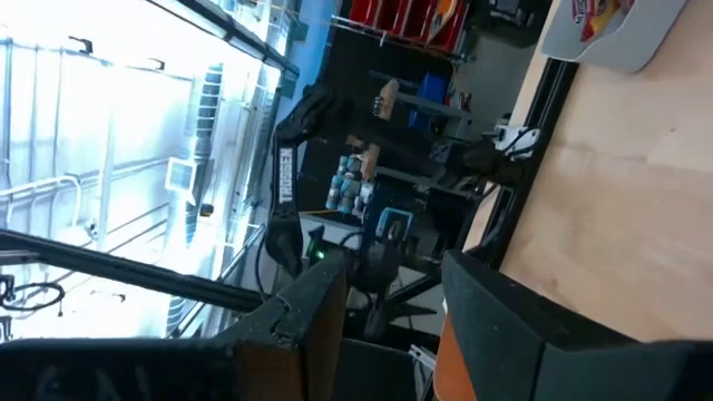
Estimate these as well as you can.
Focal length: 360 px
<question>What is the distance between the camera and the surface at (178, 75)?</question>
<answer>It's about 11.1 ft away.</answer>
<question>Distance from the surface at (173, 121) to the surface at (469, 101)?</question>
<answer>Roughly 10.0 ft in a straight line.</answer>
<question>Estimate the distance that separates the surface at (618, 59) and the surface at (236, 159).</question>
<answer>roughly 14.1 ft</answer>
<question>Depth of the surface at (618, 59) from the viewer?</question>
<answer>Looks like 1.4 ft.</answer>
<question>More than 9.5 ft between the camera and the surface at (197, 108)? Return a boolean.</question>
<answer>True</answer>
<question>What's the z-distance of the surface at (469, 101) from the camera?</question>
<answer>That's 12.5 ft.</answer>
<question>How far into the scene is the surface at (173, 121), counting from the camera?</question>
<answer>Approximately 11.5 ft.</answer>
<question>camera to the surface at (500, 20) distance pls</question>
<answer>The surface at (500, 20) sits about 8.3 ft away.</answer>
